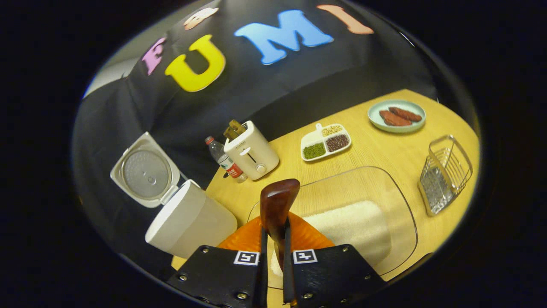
sensor-to-pixel (164, 129) distance = 675 mm.
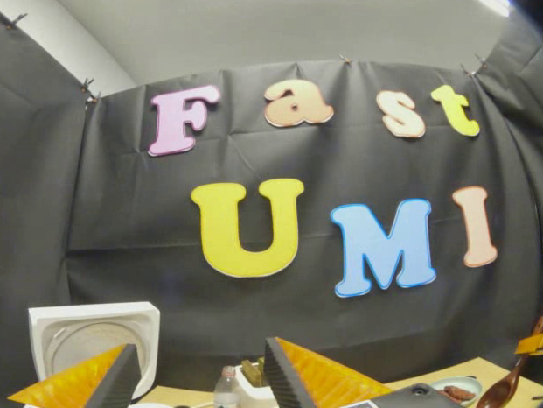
sensor-to-pixel (238, 382) distance = 513 mm.
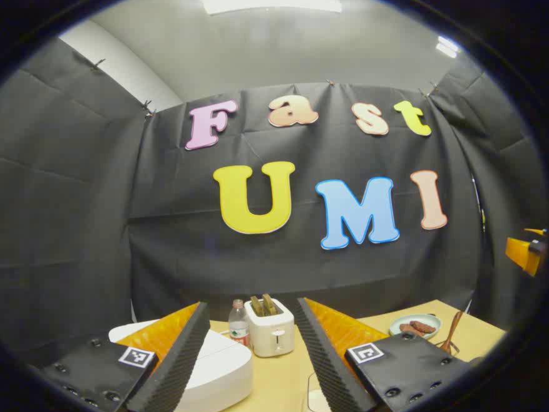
sensor-to-pixel (90, 200) distance = 613 mm.
